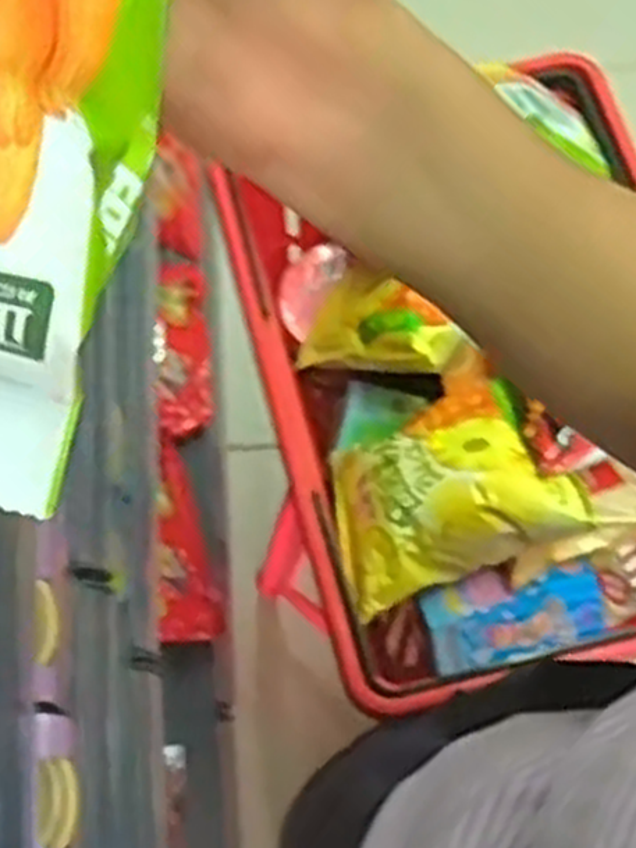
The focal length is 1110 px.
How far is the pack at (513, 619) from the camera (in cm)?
84.1
